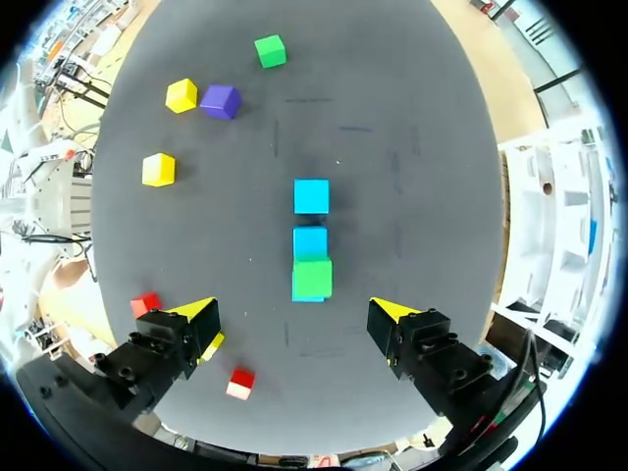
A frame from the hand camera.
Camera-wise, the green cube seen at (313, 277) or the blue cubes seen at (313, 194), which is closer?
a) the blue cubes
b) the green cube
b)
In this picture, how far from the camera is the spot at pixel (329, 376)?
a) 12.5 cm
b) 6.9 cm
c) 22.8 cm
c)
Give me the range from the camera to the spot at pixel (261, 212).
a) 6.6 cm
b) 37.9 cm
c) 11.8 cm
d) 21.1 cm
d)
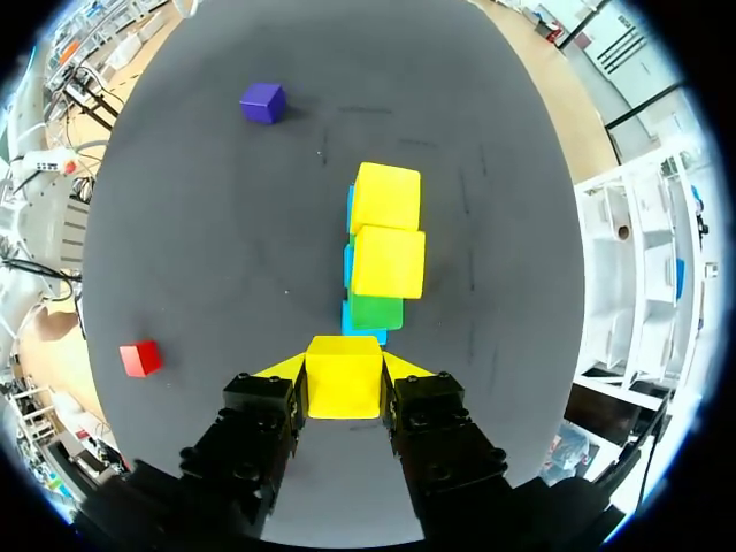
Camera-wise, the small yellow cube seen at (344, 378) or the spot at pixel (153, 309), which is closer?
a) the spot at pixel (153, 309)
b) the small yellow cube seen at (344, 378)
b)
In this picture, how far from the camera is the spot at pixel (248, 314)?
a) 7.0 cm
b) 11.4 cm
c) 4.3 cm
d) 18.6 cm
d)
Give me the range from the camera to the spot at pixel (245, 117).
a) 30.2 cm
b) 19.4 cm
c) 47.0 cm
b)
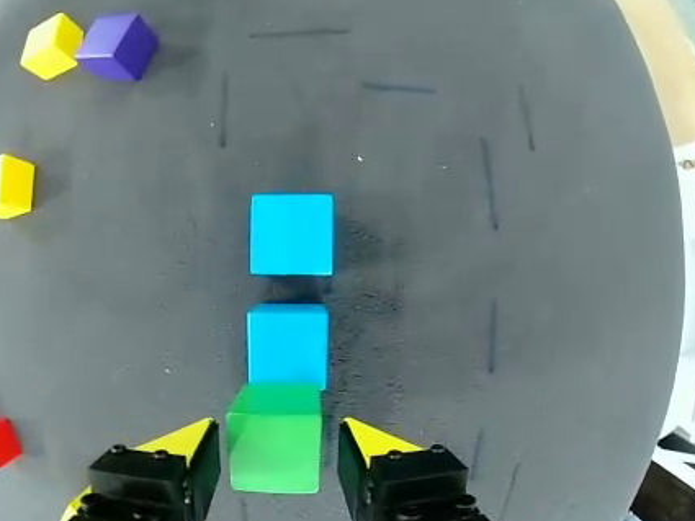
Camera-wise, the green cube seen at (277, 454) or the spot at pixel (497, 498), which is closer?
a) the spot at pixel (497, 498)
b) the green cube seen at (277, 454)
b)
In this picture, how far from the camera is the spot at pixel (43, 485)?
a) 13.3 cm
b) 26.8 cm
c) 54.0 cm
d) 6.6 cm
a)
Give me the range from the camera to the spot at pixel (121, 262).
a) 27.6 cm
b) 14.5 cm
b)
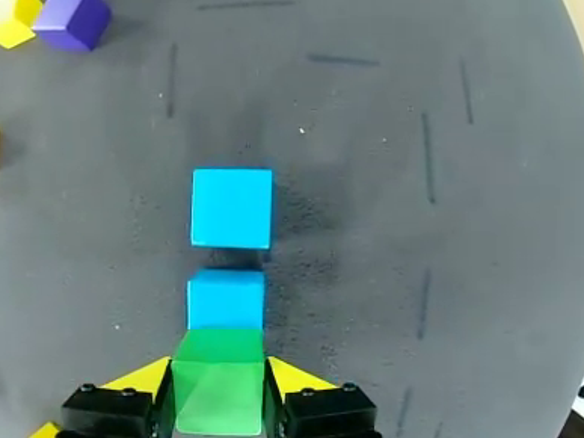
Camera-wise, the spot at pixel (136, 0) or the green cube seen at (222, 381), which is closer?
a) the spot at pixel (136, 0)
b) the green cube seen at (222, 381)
b)
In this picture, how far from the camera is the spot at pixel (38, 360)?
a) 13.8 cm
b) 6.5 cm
a)
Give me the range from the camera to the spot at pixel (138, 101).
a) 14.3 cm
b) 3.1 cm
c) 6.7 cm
a)
